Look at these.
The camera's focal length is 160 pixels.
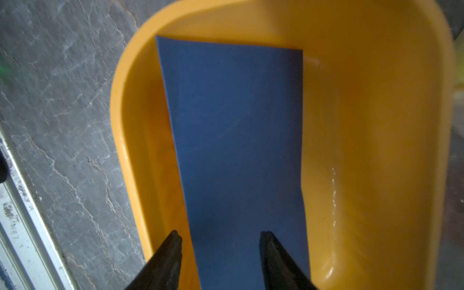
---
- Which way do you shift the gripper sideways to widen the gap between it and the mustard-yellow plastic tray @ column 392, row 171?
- left
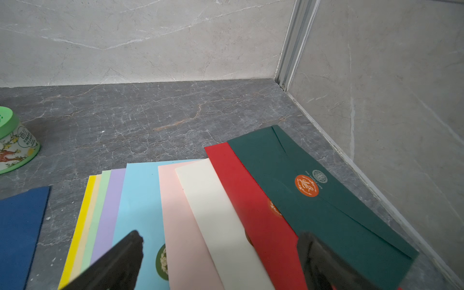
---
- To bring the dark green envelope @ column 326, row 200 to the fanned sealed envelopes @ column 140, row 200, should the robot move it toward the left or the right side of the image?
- left
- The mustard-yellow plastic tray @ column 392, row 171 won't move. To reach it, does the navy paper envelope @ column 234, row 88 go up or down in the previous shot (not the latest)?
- down
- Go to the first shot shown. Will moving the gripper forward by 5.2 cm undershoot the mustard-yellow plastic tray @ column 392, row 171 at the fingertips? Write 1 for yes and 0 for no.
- 0
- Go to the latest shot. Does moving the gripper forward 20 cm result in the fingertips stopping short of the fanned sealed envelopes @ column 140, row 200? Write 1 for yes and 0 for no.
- 0
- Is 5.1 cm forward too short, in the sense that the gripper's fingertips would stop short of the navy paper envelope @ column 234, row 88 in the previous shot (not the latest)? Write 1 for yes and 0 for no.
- 0
